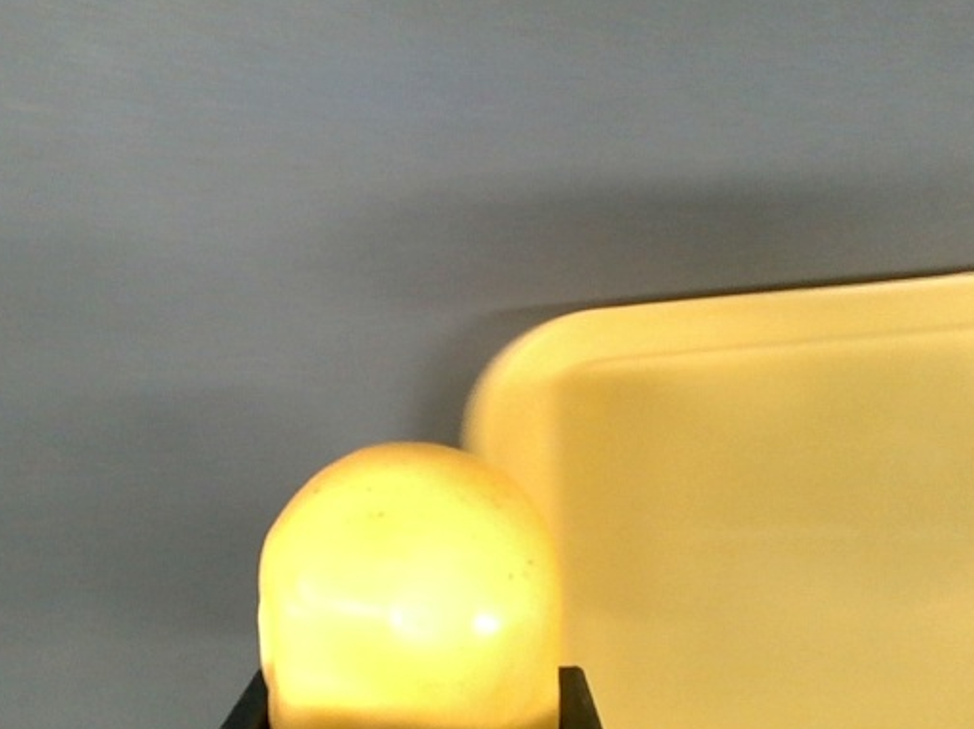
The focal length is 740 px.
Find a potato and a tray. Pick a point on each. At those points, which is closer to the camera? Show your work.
Potato: at (406, 620), depth ≈ 11.9 cm
Tray: at (808, 563), depth ≈ 25.6 cm
Compare the depths: 11.9 < 25.6
Closer: potato
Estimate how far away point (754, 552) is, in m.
0.25
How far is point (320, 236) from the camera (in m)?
0.21
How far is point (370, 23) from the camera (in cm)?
19.0
